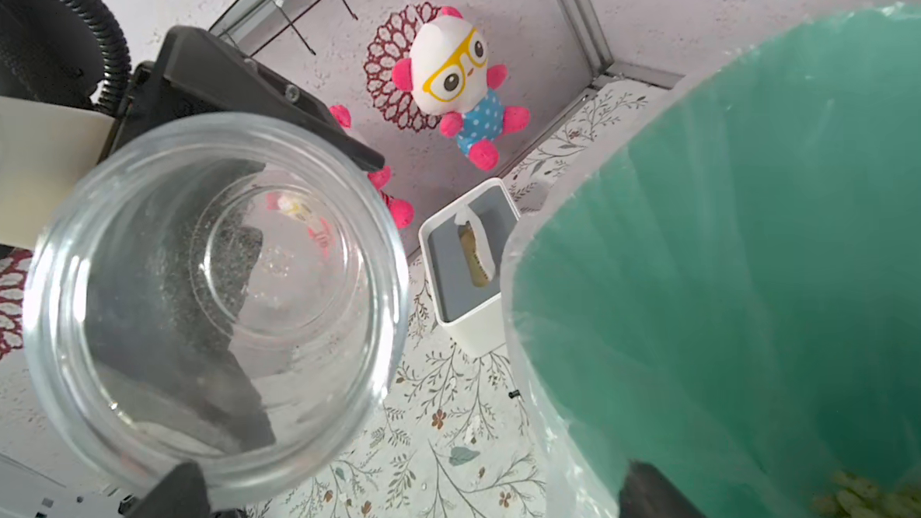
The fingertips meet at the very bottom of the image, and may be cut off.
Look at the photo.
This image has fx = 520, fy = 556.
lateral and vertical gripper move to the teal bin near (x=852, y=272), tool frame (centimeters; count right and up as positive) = (22.4, -6.4)
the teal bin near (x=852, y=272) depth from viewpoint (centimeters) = 26.9
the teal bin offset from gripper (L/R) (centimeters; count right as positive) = 22.4
